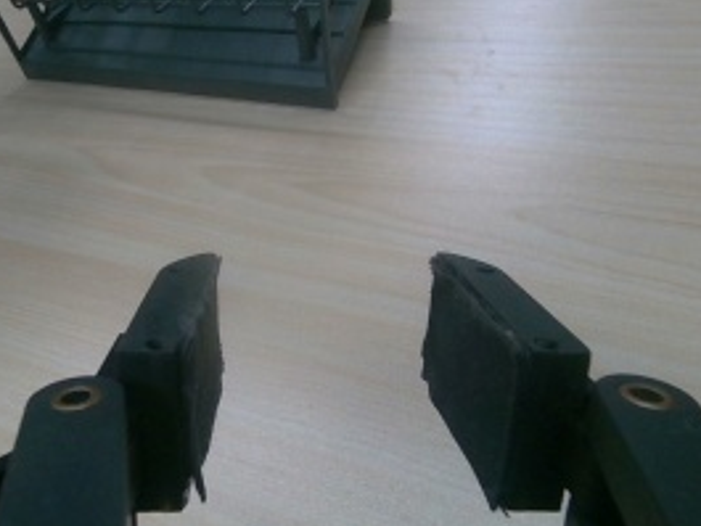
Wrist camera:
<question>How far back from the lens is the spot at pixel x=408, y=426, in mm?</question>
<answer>186mm or so.</answer>
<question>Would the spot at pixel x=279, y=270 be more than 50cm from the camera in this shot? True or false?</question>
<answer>false</answer>
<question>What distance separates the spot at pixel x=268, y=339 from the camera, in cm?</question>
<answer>Depth: 21.1cm.</answer>
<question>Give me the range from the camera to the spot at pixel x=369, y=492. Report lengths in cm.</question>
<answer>It's about 17.3cm away.</answer>
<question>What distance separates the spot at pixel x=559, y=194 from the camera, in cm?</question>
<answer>The depth is 24.4cm.</answer>
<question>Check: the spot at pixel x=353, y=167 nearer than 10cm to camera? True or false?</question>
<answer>false</answer>
